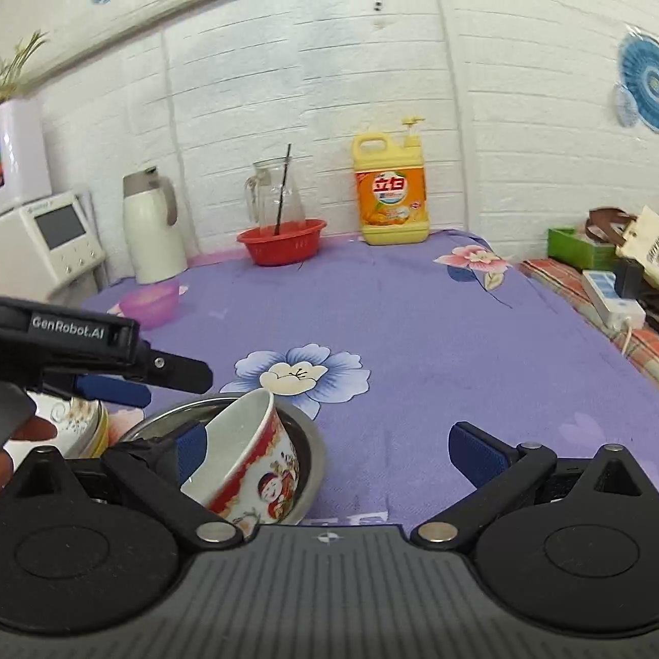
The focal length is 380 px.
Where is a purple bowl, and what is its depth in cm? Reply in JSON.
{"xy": [150, 305], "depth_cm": 49.2}
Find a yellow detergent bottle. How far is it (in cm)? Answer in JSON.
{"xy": [390, 175], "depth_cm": 69.3}
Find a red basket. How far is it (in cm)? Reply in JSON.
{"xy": [294, 246], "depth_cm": 69.9}
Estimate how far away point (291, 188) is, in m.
0.701
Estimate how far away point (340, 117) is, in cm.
74.6
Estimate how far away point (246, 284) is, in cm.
64.2
